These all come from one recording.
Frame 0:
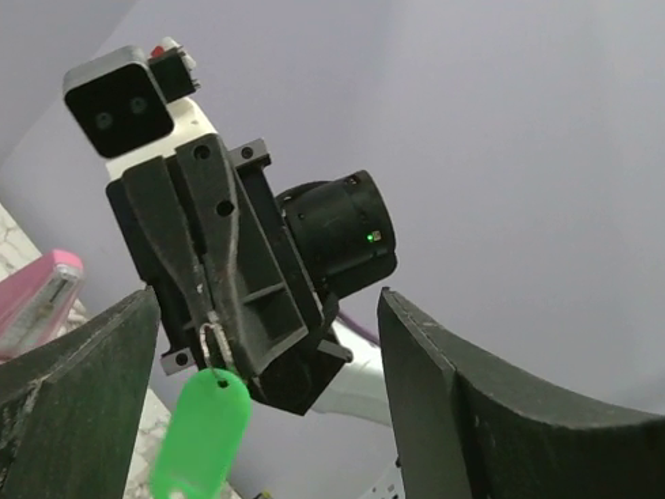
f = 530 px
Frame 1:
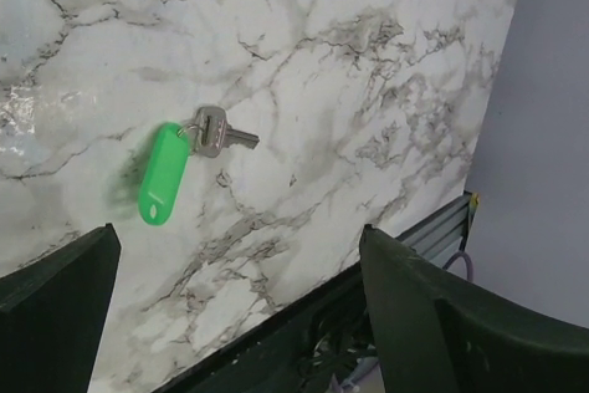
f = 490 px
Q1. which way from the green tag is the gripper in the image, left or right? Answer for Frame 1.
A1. Right

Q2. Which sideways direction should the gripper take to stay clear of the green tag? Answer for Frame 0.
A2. Right

